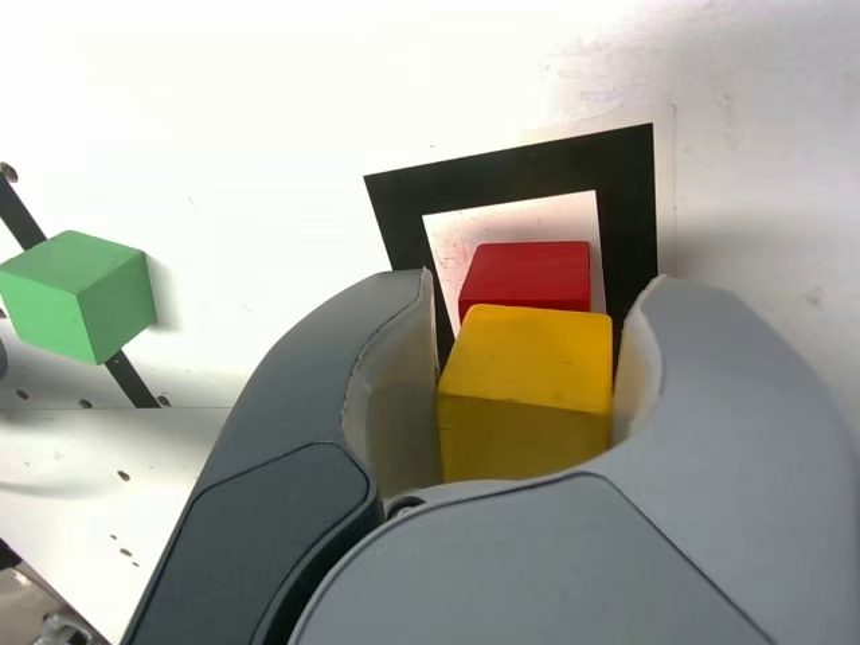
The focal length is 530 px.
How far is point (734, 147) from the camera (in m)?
0.15
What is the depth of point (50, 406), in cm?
33.3
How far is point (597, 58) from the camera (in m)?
0.15
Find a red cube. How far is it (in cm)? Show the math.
Pixel: (527, 273)
Endpoints: (464, 284), (590, 272)
Size in the image = sqrt((590 - 464)^2 + (284 - 272)^2) = 127 px
Physical size: about 4.0 cm
Distance = focal length * physical size / size in the image = 530 * 4.0 / 127 = 16.7 cm
